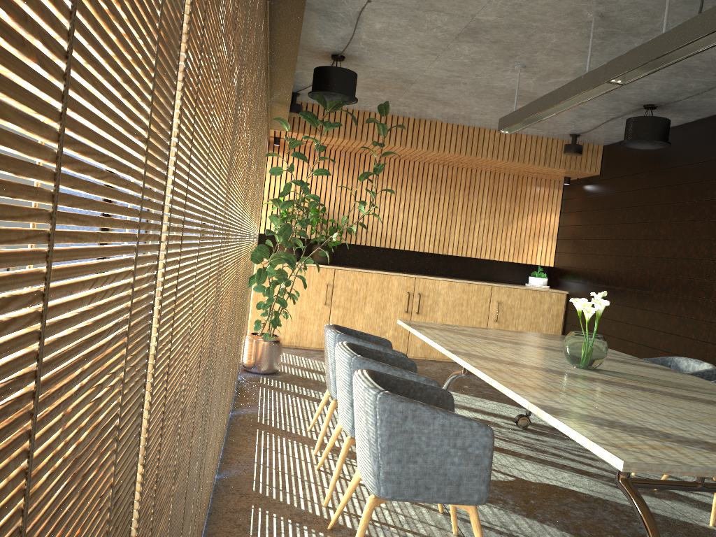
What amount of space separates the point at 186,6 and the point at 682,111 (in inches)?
281

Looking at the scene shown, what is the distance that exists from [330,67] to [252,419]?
11.2 feet

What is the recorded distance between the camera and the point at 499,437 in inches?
224

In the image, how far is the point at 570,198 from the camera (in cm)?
1004

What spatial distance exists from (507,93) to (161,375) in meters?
6.48

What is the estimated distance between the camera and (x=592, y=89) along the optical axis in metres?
4.42

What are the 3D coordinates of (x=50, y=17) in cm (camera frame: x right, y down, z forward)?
(-23, -19, 46)

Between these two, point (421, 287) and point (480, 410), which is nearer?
point (480, 410)

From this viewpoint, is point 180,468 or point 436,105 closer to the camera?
point 180,468

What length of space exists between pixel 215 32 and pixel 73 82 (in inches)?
40.3

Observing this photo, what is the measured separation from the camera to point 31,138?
24.5 ft

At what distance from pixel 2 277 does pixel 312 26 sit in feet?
18.2

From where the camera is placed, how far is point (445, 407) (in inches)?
138

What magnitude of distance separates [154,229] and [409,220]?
9.10 metres

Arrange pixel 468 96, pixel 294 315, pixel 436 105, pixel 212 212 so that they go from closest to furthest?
pixel 212 212, pixel 468 96, pixel 436 105, pixel 294 315

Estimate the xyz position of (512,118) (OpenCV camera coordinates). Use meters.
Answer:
(1.45, -1.41, 5.83)

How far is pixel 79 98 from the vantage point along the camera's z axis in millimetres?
557

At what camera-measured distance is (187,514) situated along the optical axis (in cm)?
212

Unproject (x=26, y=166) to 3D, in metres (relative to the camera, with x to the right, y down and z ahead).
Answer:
(-0.24, -0.07, 0.45)

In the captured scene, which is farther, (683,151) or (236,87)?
(683,151)

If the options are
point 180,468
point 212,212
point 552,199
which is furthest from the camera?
point 552,199

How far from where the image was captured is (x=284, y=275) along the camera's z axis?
6870mm

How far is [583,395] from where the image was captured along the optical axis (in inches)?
131
